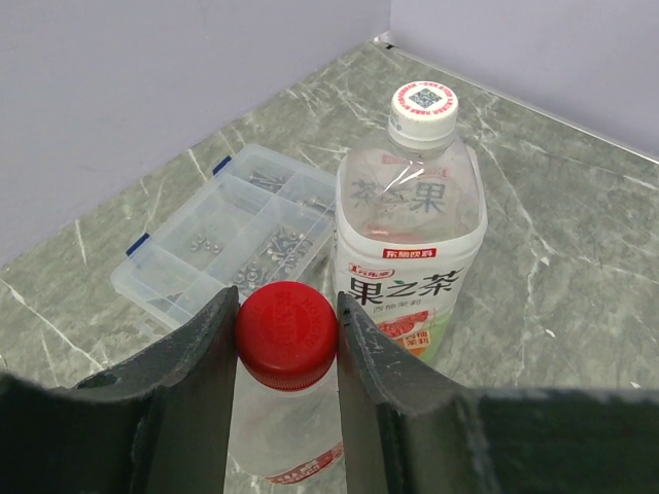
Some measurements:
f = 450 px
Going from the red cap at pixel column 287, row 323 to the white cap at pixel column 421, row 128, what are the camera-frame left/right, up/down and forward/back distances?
Right 5.5 cm; up 7.4 cm; forward 6.3 cm
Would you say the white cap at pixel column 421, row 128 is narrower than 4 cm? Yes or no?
Yes
